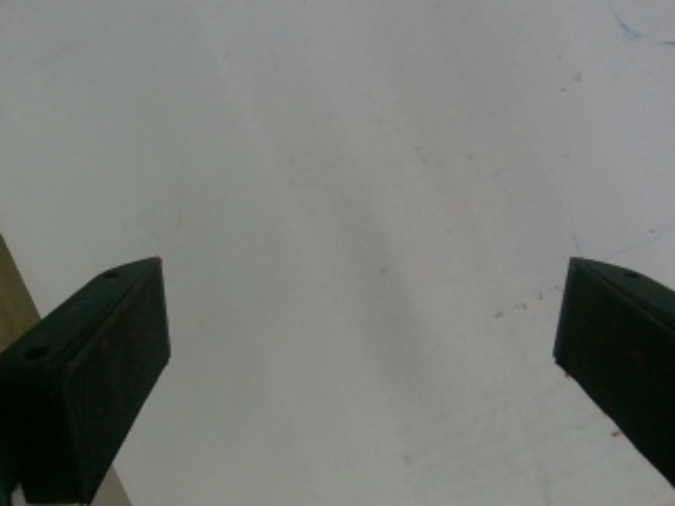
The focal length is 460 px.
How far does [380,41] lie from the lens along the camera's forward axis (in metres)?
0.21

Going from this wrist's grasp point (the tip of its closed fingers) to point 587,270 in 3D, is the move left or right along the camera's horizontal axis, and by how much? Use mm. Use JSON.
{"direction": "right", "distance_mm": 44}

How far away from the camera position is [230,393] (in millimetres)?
223

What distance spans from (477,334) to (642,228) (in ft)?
0.29

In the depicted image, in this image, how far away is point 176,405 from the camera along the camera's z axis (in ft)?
0.73

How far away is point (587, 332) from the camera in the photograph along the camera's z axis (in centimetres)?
9.1

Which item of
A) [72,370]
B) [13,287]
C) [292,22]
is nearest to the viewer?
[72,370]

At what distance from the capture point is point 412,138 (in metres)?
0.21

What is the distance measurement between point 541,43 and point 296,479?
23.4cm

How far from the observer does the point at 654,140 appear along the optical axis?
208mm

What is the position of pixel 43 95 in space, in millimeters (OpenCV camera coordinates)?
(-141, -75, 212)

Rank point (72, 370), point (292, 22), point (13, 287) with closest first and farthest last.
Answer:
point (72, 370) < point (292, 22) < point (13, 287)

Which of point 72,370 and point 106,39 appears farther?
point 106,39

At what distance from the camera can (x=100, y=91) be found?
21.1cm

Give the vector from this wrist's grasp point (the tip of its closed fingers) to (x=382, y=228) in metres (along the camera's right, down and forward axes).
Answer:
(0.017, -0.018, 0.102)

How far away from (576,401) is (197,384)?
0.18 m

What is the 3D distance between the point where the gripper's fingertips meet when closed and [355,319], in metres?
0.11

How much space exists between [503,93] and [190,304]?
17.5 cm

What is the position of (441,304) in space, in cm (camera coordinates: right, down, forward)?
(4.8, 2.4, 21.7)

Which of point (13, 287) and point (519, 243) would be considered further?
point (13, 287)

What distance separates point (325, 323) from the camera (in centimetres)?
21.9

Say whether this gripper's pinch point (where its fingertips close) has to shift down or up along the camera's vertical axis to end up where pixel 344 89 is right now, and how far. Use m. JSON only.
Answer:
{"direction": "up", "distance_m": 0.081}

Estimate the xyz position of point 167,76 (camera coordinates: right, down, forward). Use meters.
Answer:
(-0.079, -0.082, 0.210)

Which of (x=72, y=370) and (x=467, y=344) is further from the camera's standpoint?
(x=467, y=344)

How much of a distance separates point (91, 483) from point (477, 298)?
181 mm

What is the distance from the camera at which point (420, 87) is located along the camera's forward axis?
0.21 m
